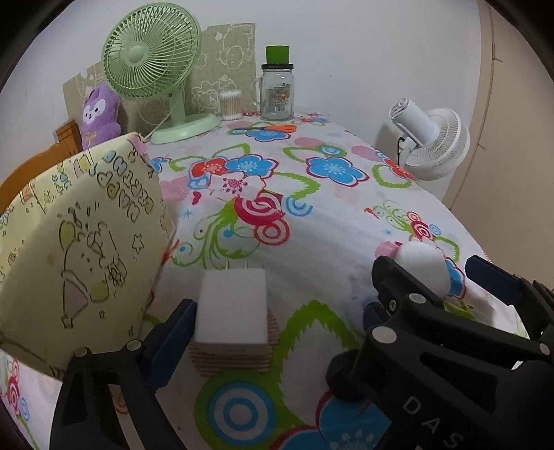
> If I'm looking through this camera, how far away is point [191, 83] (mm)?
Approx. 415 mm.
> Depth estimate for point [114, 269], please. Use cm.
Approx. 9.0 cm.
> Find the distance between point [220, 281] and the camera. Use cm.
Approx. 11.6 cm.
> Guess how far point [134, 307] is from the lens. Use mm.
Approx. 107 mm.
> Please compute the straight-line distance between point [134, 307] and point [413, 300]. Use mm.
Approx. 146 mm.
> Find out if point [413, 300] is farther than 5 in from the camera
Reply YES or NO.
NO.
